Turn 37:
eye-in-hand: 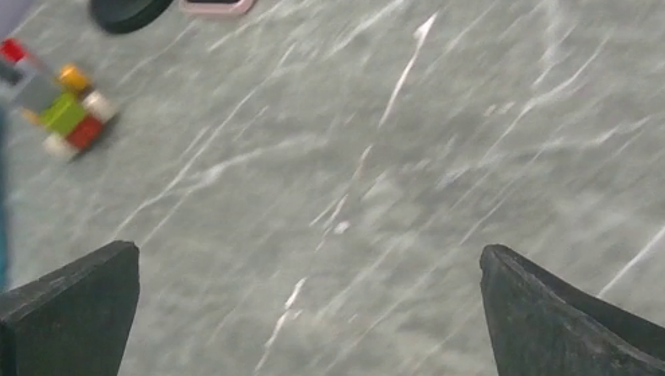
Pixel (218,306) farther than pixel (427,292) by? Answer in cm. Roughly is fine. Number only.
5
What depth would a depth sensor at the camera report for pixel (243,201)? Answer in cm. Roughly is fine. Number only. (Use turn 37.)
42
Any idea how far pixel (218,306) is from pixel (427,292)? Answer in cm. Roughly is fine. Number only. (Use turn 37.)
14
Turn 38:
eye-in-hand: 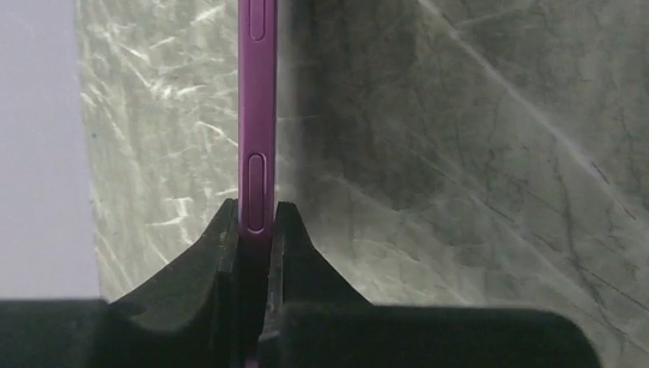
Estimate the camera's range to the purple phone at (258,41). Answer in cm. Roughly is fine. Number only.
10
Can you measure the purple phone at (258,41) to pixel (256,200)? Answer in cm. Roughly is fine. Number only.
3
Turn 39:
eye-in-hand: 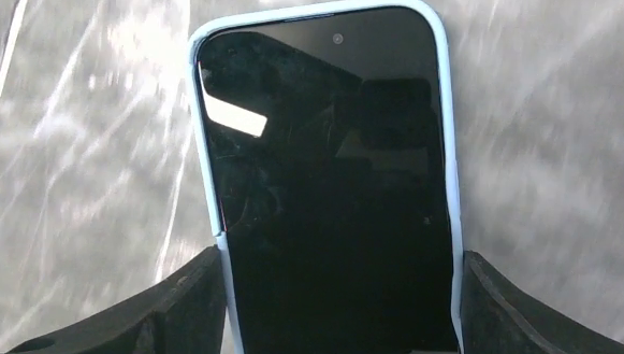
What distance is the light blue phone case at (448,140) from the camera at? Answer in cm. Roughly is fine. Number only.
14
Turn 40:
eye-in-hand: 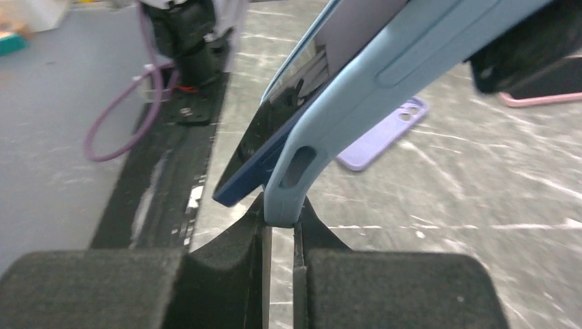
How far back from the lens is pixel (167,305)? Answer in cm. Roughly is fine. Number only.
3
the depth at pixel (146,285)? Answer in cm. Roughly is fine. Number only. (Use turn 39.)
17
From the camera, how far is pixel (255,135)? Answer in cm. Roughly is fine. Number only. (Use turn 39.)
15
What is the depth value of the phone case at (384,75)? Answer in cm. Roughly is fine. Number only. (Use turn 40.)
6
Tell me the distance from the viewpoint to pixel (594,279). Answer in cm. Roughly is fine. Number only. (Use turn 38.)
12
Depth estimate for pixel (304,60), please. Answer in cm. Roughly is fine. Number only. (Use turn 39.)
14
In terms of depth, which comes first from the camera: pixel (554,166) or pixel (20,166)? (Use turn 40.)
pixel (554,166)
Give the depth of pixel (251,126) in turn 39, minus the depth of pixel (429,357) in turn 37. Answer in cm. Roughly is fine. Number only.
-17
